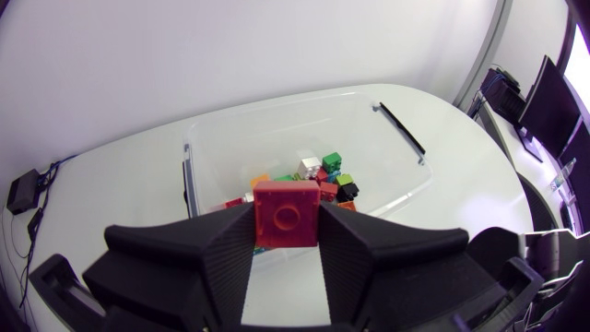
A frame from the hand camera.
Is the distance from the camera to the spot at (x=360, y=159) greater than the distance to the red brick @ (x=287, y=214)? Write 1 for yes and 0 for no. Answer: 1
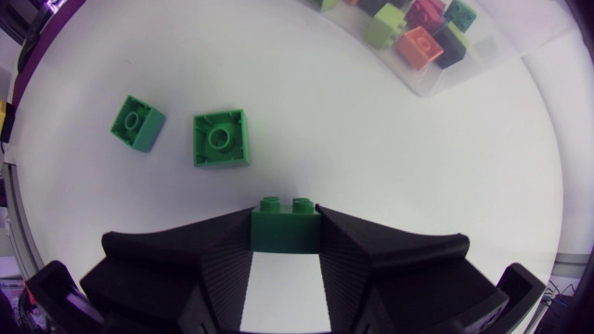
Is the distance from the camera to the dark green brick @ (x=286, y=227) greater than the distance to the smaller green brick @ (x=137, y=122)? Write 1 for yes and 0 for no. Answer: 0
